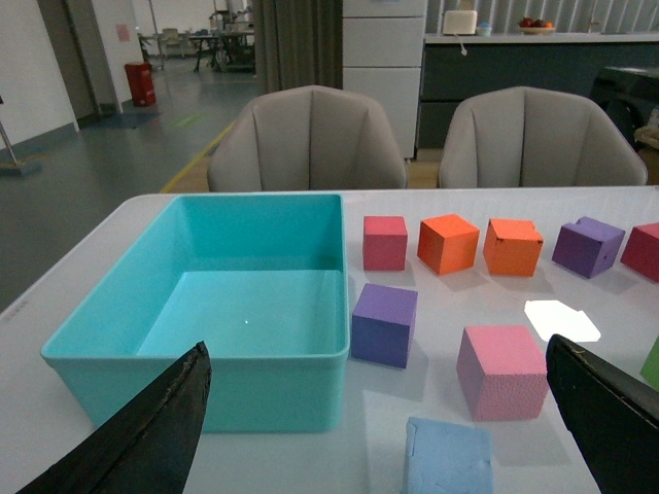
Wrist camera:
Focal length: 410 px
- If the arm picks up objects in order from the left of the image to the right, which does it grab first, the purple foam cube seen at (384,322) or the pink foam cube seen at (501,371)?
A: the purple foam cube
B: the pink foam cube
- A
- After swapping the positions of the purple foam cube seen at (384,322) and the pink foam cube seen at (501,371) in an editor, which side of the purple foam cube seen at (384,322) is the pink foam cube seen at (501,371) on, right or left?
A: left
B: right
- A
